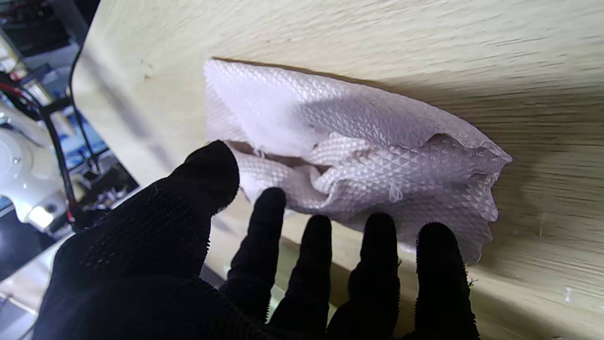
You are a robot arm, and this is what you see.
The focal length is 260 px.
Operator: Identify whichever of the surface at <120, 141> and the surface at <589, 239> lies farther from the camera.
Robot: the surface at <120, 141>
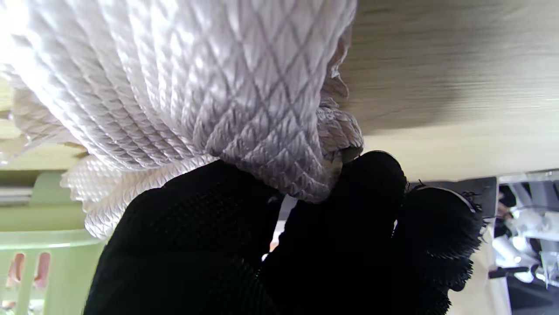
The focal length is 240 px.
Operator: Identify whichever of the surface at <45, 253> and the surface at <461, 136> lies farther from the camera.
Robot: the surface at <45, 253>
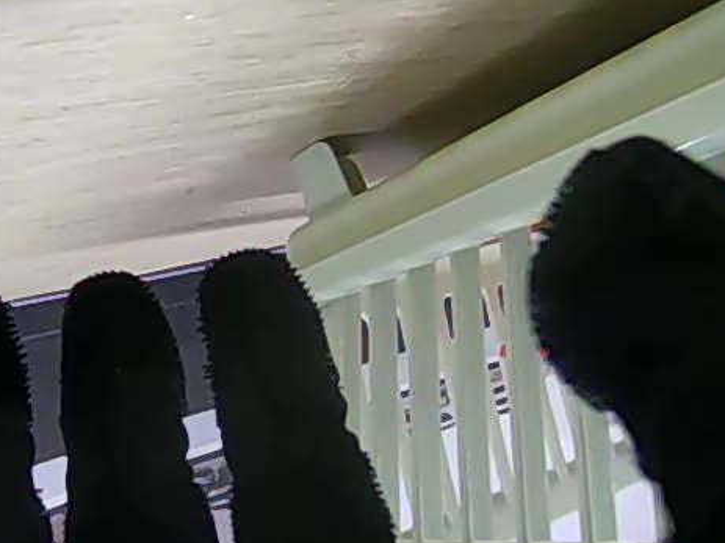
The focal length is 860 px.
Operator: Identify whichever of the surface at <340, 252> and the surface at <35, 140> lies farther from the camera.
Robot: the surface at <340, 252>
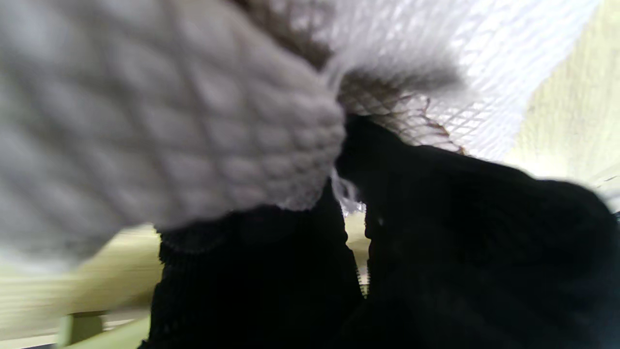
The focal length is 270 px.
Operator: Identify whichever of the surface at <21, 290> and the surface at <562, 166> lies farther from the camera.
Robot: the surface at <562, 166>
